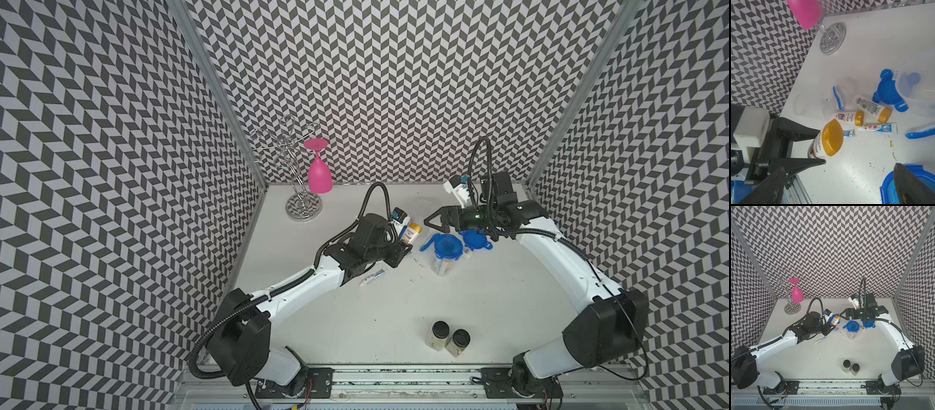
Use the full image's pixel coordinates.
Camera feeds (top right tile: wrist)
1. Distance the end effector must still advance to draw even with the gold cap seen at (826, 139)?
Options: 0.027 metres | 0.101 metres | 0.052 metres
0.052 metres
